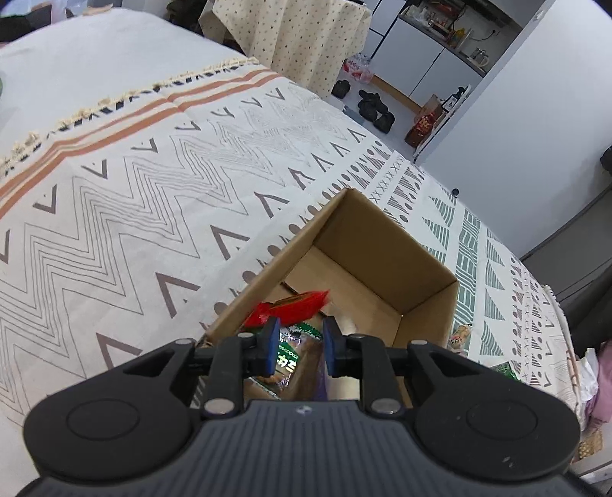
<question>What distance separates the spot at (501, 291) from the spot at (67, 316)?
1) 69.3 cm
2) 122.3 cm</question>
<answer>1</answer>
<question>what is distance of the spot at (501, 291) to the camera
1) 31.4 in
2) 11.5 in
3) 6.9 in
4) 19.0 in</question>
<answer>4</answer>
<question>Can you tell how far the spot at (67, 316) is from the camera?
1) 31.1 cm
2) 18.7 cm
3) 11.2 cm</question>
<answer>2</answer>
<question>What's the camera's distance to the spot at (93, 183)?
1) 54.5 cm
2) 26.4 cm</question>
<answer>2</answer>
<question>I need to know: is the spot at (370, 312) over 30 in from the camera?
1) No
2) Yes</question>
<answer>1</answer>
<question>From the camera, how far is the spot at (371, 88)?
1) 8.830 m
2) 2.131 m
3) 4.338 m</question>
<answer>2</answer>
